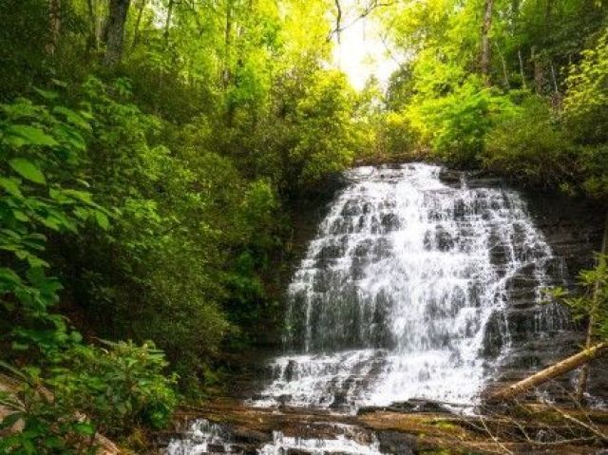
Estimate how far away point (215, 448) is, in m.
6.703
